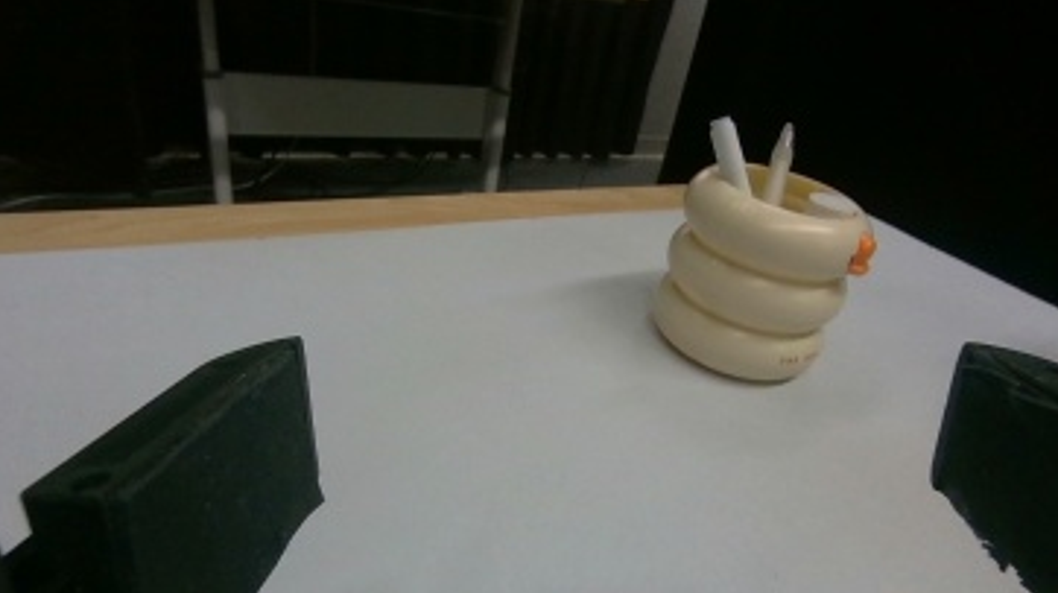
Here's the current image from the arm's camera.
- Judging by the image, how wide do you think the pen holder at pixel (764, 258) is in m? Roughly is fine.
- approximately 0.10 m
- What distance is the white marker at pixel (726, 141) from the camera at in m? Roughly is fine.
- approximately 0.32 m
